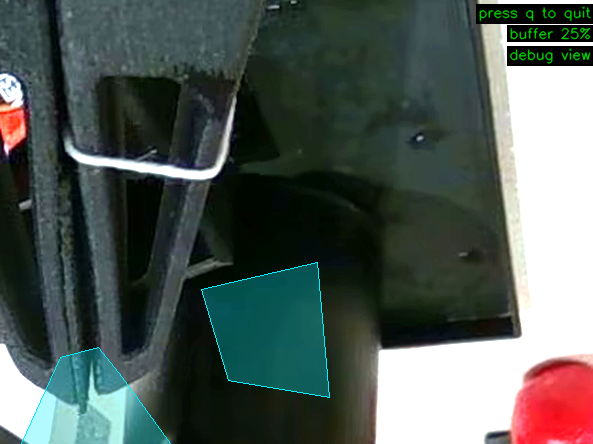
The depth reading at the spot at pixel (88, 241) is 97 mm.
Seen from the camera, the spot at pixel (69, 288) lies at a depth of 100 mm.
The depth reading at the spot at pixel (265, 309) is 421 mm.
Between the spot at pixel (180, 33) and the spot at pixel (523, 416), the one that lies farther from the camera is the spot at pixel (523, 416).
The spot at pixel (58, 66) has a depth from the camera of 79 mm.
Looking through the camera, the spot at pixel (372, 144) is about 437 mm away.
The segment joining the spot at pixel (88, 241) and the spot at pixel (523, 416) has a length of 563 mm.
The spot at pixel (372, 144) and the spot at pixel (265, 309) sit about 91 mm from each other.
